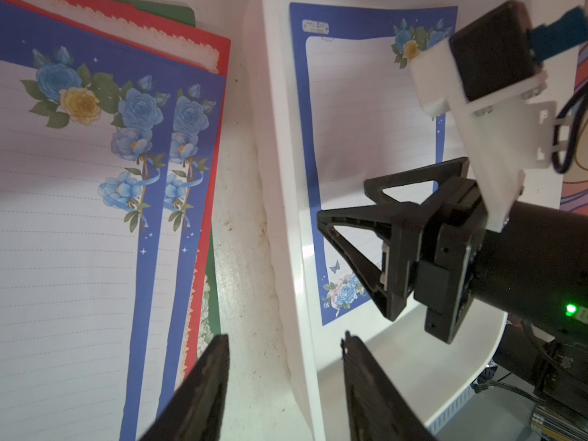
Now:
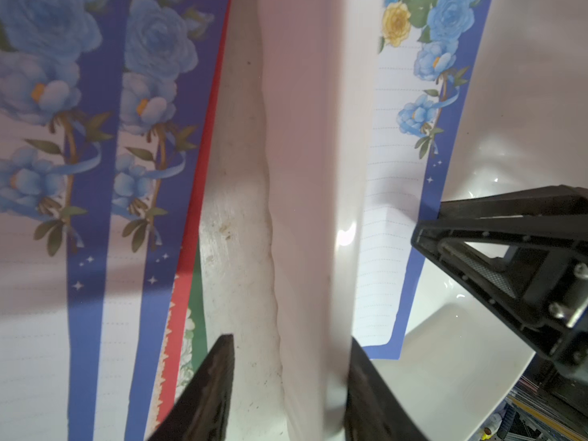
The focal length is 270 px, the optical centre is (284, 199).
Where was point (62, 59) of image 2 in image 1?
[145, 129]
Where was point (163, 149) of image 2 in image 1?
[191, 170]
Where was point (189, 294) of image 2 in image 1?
[206, 264]
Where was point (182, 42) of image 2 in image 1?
[201, 115]
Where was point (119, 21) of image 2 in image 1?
[171, 109]
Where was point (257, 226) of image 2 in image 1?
[249, 220]
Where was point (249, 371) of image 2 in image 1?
[251, 338]
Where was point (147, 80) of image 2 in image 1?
[184, 135]
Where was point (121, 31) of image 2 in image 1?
[172, 113]
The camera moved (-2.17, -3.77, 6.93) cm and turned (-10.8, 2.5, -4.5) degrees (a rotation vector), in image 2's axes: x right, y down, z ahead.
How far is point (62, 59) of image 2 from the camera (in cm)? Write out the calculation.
Match in image 1: (145, 129)
Lens distortion: small, but non-square pixels can throw off triangulation
Estimated depth ≈ 7.7 cm
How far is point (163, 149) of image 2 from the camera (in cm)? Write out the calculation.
Match in image 1: (191, 170)
Lens distortion: small
Corrected for the turn = (191, 170) rotated by (10.8, -2.5, 4.5) degrees = (178, 108)
Shift in y = 108 - 149 = -41 px
Pixels from centre = 108 - 199 = -91 px
Depth = (focal length * move down - pixels from centre * move ahead) / shift = (270 * (-3.77) - (-91) * 6.93) / (-41) = (-1017.9 - (-630.63)) / (-41) = -387.27 / (-41) = 9.4 cm
